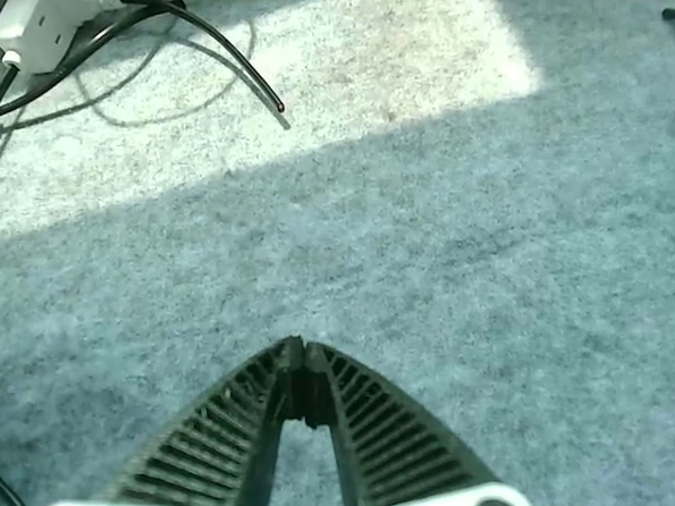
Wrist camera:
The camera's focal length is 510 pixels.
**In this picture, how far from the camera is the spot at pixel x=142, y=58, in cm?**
27.4 centimetres

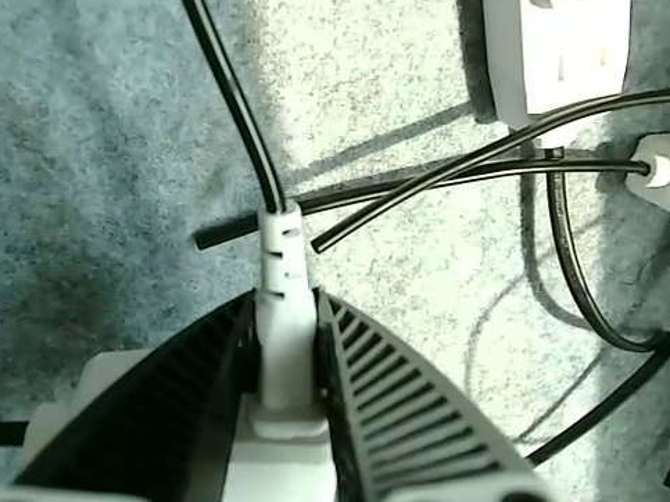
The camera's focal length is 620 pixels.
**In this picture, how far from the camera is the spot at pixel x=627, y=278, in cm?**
25.7 centimetres

